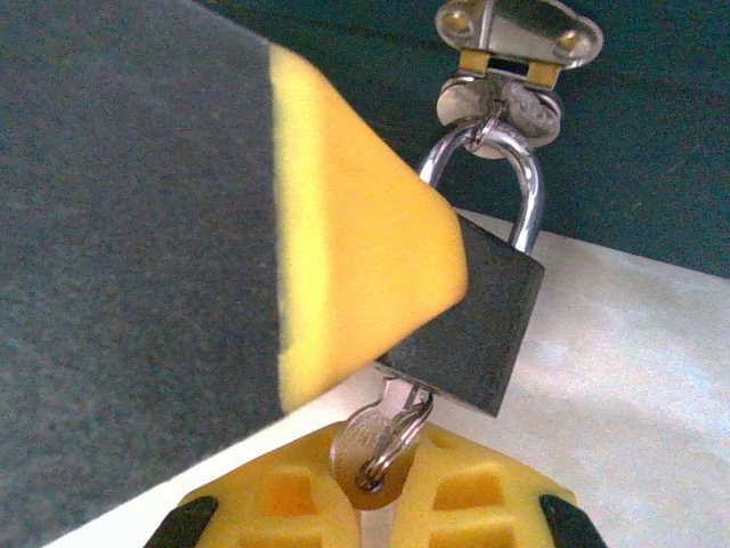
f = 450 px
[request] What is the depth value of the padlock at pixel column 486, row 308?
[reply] 7.7 centimeters
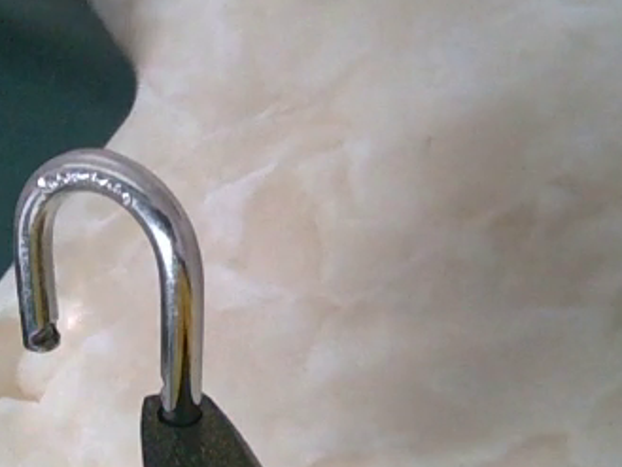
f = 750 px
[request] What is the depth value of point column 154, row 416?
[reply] 9.4 centimeters
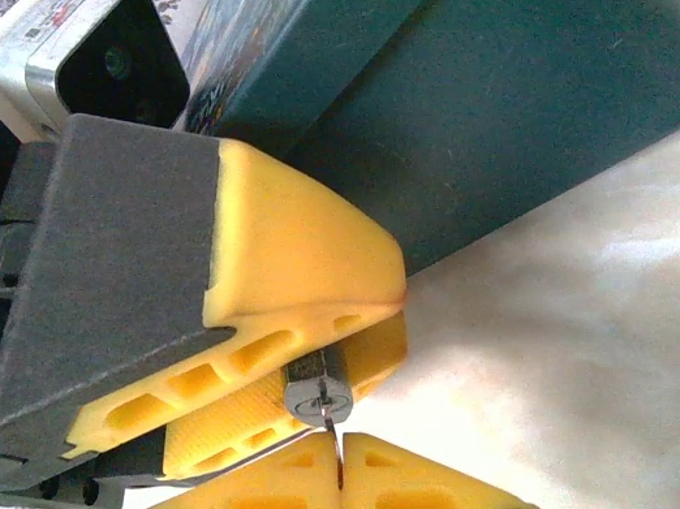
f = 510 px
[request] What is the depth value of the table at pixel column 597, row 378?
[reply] 11.0 centimeters
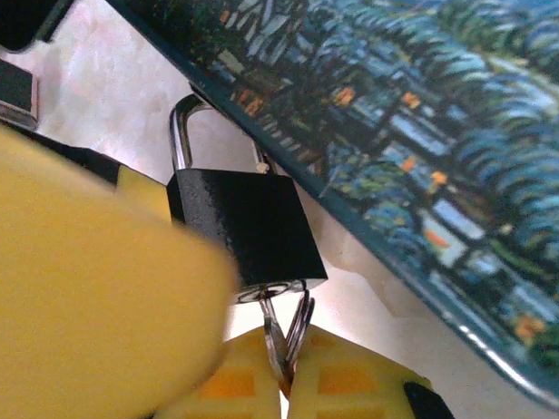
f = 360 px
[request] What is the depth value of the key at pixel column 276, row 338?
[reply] 7.9 centimeters
